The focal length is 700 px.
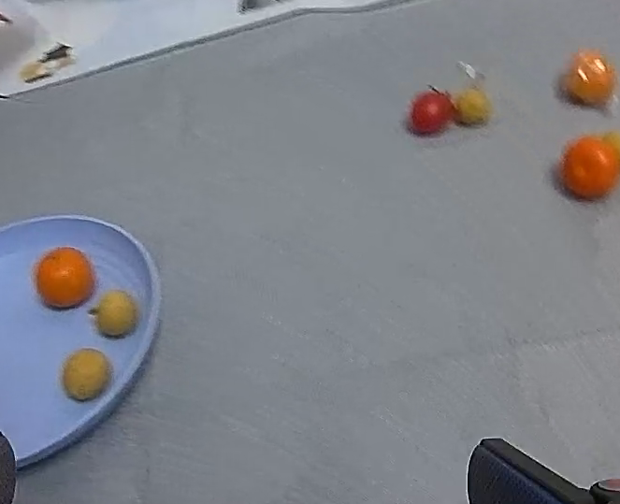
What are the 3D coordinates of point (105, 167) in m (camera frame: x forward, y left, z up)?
(0.531, 0.160, 0.067)

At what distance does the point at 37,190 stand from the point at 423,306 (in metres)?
0.323

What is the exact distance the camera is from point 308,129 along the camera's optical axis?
516mm

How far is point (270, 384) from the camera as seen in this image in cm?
36.4

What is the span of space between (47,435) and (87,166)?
10.04 inches

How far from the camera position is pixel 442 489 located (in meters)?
0.303

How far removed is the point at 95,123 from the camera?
22.92 inches

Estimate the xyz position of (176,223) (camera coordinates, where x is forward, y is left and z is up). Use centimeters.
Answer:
(47.0, 9.1, 2.0)

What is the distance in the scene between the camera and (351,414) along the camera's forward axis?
341 millimetres

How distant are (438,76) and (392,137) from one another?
0.082 metres

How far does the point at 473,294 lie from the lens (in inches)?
15.01

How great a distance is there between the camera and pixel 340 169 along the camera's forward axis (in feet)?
1.566

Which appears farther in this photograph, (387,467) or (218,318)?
(218,318)

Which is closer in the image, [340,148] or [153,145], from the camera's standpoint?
[340,148]

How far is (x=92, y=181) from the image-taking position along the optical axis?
52.3cm

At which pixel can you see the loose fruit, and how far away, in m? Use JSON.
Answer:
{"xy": [591, 165], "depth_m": 0.404}

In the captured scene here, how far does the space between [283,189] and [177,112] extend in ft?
0.491

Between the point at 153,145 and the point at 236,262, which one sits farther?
the point at 153,145
